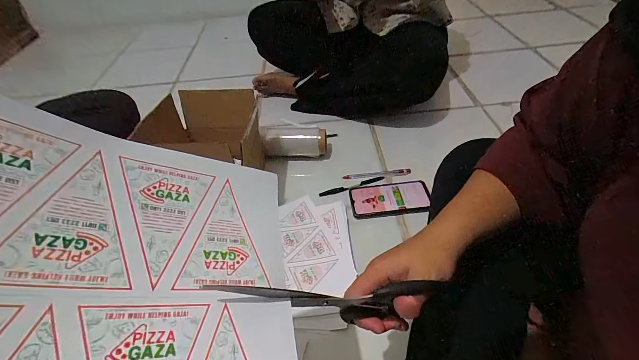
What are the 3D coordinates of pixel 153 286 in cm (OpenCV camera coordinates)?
(-9.3, 6.0, 16.9)

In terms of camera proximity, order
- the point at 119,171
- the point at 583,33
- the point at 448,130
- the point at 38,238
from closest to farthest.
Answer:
the point at 38,238 < the point at 119,171 < the point at 448,130 < the point at 583,33

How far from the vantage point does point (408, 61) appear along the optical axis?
0.920m

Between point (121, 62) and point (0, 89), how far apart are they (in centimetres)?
64.4

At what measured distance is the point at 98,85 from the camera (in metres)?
1.586

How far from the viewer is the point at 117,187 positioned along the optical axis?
185 millimetres

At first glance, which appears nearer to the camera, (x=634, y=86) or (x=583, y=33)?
(x=634, y=86)

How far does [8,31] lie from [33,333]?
77.90 inches

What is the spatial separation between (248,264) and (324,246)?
35.4 centimetres

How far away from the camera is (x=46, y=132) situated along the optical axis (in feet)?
0.570

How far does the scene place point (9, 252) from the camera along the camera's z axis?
13.9 centimetres

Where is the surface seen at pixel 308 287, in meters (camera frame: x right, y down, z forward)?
(-0.018, 0.180, 0.505)

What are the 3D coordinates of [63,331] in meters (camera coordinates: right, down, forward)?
(-0.118, 0.069, 0.138)

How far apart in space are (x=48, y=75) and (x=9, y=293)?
6.545 feet

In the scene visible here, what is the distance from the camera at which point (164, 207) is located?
19.6 centimetres

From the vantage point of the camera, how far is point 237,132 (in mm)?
694

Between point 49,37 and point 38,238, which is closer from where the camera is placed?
point 38,238

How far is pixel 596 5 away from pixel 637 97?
133.7 centimetres

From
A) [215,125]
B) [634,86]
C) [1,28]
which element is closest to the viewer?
[634,86]

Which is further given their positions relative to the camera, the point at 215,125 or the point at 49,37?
the point at 49,37

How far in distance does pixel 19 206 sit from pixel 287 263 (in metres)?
0.420

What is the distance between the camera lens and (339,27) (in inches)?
35.95

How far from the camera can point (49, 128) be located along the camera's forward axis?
17.6 cm
